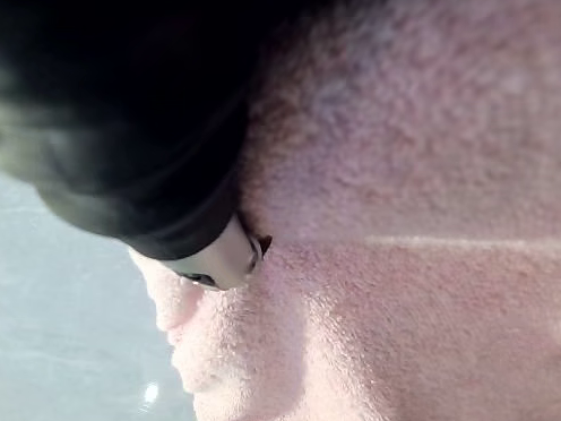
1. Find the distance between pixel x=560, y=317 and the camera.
about 13.6 cm
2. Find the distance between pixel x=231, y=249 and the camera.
about 11.1 cm
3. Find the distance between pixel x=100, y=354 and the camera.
about 29.0 cm
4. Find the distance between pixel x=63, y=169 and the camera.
about 5.8 cm
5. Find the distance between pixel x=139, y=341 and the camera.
about 28.4 cm
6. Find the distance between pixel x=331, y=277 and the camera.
about 11.7 cm
